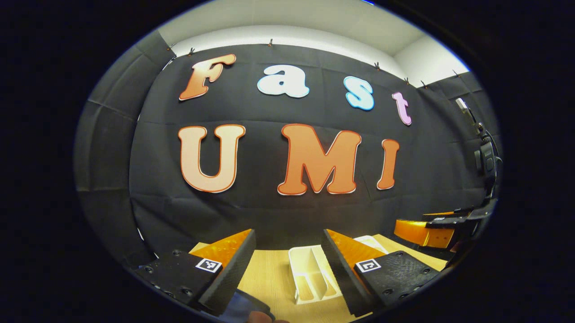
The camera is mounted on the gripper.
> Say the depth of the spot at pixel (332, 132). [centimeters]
56.2 cm
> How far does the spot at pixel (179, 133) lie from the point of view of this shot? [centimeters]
48.6 cm
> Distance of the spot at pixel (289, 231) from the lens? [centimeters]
55.9 cm
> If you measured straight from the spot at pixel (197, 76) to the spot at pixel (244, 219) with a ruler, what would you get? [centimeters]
82.6 cm
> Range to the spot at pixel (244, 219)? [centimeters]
53.4 cm
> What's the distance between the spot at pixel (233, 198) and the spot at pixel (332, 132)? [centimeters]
50.4 cm
